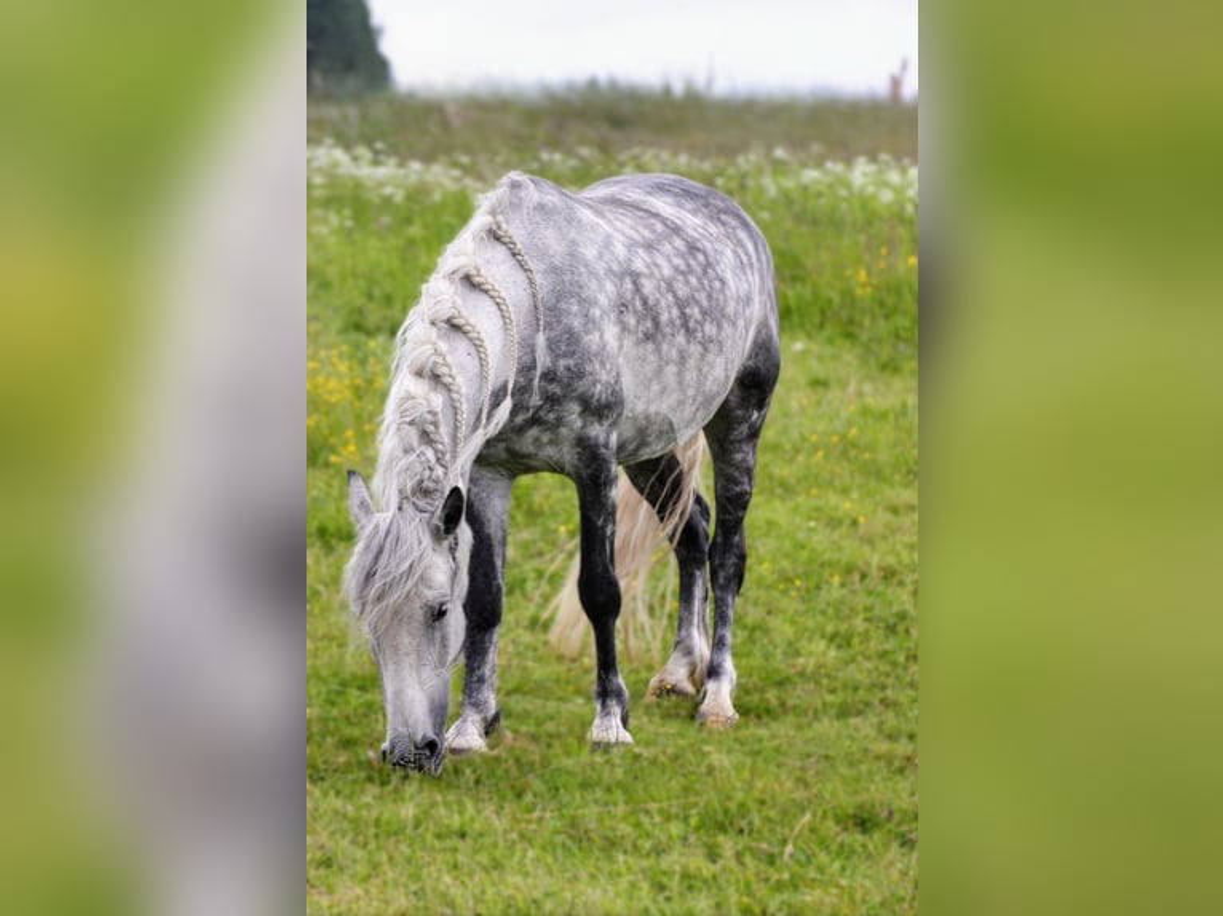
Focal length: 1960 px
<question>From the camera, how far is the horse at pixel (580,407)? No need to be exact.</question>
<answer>The horse at pixel (580,407) is at a depth of 479 cm.</answer>
